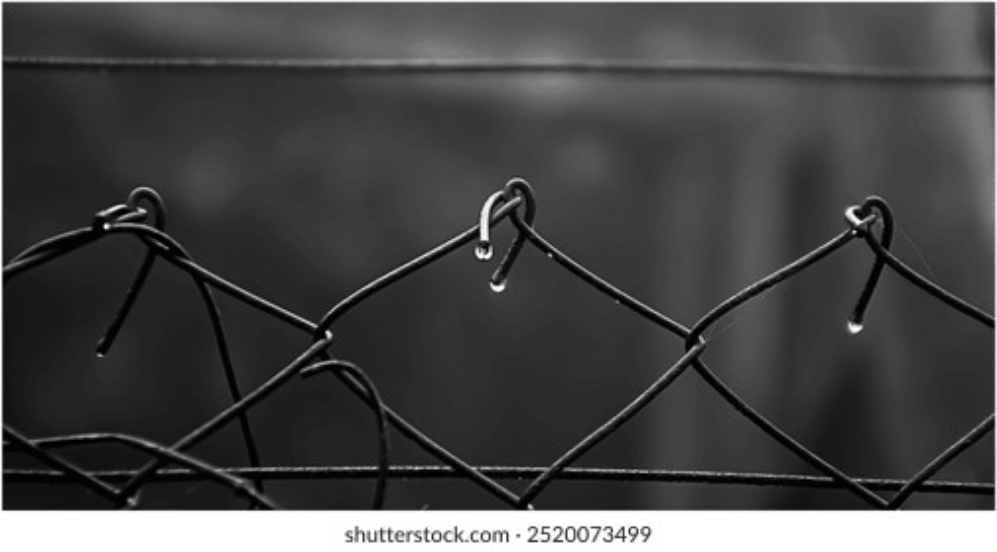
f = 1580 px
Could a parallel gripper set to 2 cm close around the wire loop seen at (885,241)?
yes

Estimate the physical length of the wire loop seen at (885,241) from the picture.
3 cm

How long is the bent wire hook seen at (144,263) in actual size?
3 cm

